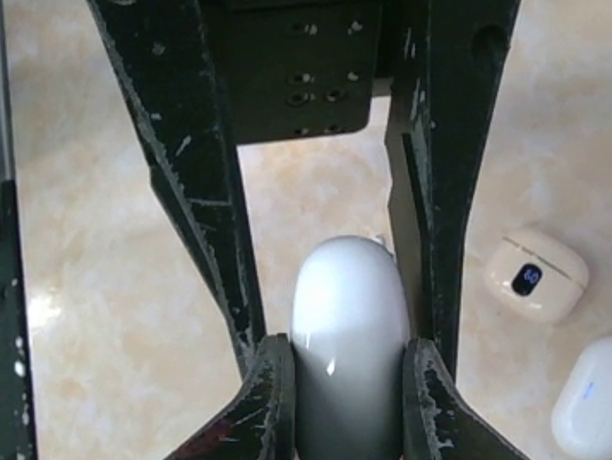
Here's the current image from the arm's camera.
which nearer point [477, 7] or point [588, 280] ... point [477, 7]
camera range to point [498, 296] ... 40.0 cm
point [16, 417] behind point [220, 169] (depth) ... 36.7 cm
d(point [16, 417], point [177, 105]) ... 43.6 cm
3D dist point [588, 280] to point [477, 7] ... 28.5 cm
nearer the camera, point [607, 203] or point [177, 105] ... point [177, 105]
